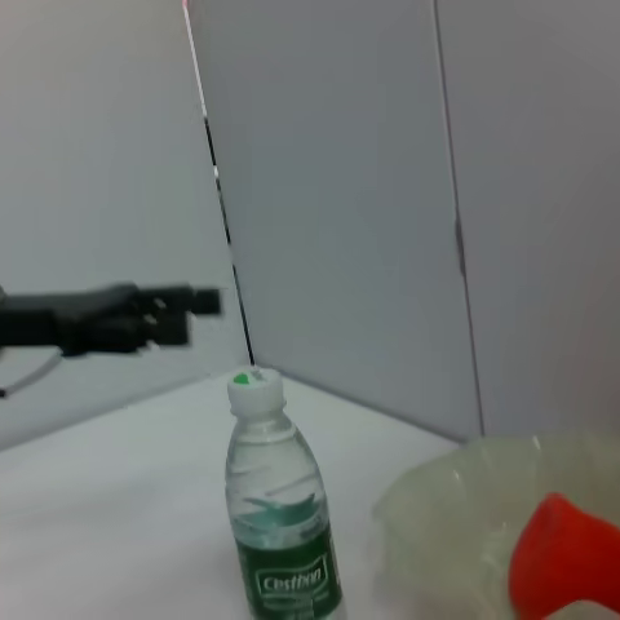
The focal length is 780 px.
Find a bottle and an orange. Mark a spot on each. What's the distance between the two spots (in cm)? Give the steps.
Bottle: at (283, 523), depth ≈ 44.6 cm
Orange: at (574, 562), depth ≈ 43.5 cm
Gap across the image ≈ 16.0 cm
Depth gap = 44.6 - 43.5 = 1.1 cm
Distance = sqrt(gap across the image^2 + depth gap^2) = sqrt(16.0^2 + 1.1^2) = 16.0 cm
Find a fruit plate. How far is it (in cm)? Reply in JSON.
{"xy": [430, 510], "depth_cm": 54.4}
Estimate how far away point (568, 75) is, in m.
0.513
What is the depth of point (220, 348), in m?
1.016
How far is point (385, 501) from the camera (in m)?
0.529
